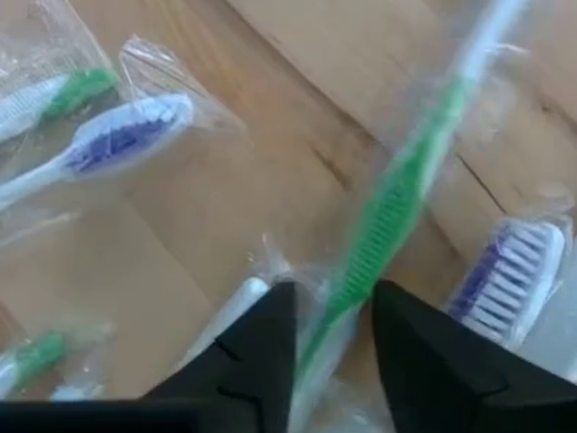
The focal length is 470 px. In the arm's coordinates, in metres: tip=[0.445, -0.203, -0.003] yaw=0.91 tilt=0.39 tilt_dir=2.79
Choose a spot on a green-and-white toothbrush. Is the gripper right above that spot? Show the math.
Green-and-white toothbrush: at (395, 207)
Where the gripper would land: (345, 307)
Offset right in the image ≈ 0.011 m
Offset up in the image ≈ 0.023 m
Image right, in the arm's axes = (cos(yaw), sin(yaw)) = (cos(0.91), sin(0.91)) = (0.614, 0.790)
Image up, in the arm's axes = (-sin(yaw), cos(yaw)) = (-0.790, 0.614)
Move = offset right × image right + offset up × image up = 0.011 × (0.614, 0.790) + 0.023 × (-0.790, 0.614) = (-0.011, 0.023) m
Target = tip + move = (0.445, -0.203) + (-0.011, 0.023) = (0.434, -0.180) m
Distance to move = √((-0.011)² + 0.023²) = 0.025 m
Lined up (within 0.02 m)? 0.025 ≥ 0.02, so no
